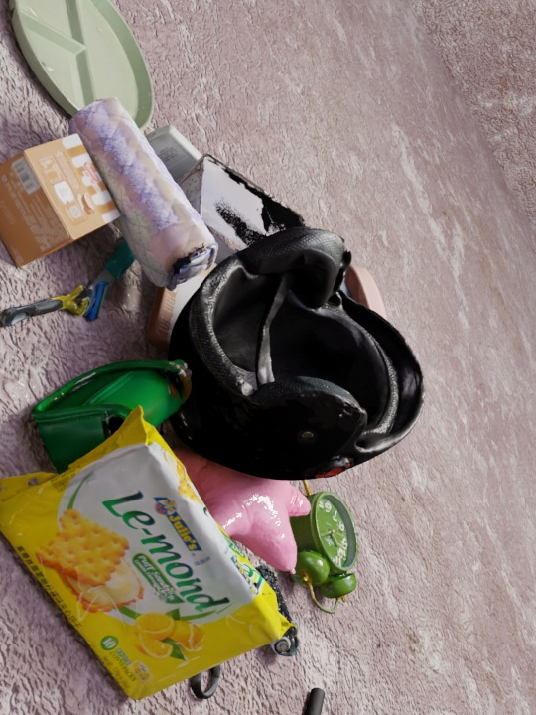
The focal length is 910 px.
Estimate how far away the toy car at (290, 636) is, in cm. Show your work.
Opposite edges: (266, 565), (283, 656)
Physical size ≈ 10.3 cm
Size in the image = √((283 - 266)² + (656 - 565)²) = 93 px
Distance = focal length · physical size / size in the image = 910 · 10.3 / 93 = 100.8 cm
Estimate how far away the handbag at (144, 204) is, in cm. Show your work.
Opposite edges: (84, 107), (194, 277)
Physical size ≈ 21.4 cm
Size in the image = √((194 - 84)² + (277 - 107)²) = 202 px
Distance = focal length · physical size / size in the image = 910 · 21.4 / 202 = 96.4 cm
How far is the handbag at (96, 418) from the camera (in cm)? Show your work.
Opposite edges: (39, 437), (189, 372)
Physical size ≈ 15.0 cm
Size in the image = √((189 - 39)² + (437 - 372)²) = 163 px
Distance = focal length · physical size / size in the image = 910 · 15.0 / 163 = 83.7 cm
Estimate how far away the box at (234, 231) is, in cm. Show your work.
Opposite edges: (151, 342), (296, 212)
Physical size ≈ 23.7 cm
Size in the image = √((296 - 151)² + (342 - 212)²) = 195 px
Distance = focal length · physical size / size in the image = 910 · 23.7 / 195 = 110.6 cm
